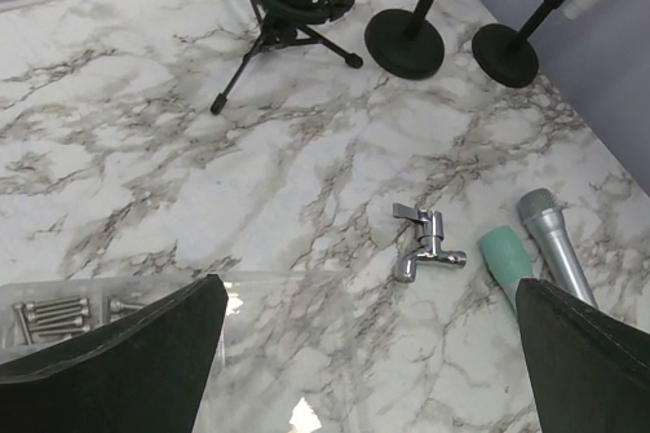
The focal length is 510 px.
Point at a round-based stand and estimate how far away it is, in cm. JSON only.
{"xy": [513, 67], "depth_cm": 73.6}
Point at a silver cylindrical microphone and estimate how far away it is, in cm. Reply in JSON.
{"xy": [542, 216], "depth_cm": 60.2}
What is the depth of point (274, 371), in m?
0.444
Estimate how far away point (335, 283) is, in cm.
50.1
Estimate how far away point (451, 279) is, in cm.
55.7
